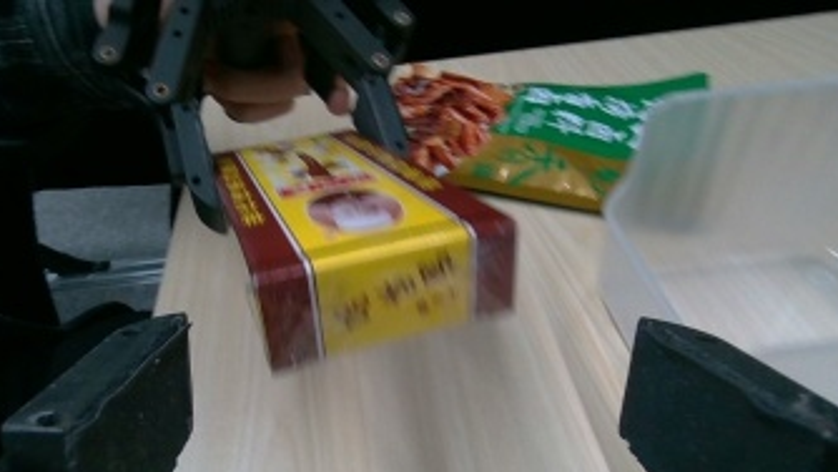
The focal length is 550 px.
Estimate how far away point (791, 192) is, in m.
0.26
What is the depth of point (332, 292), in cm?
11.5
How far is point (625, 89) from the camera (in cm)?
40.6
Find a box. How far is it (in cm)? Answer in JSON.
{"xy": [362, 252], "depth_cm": 11.5}
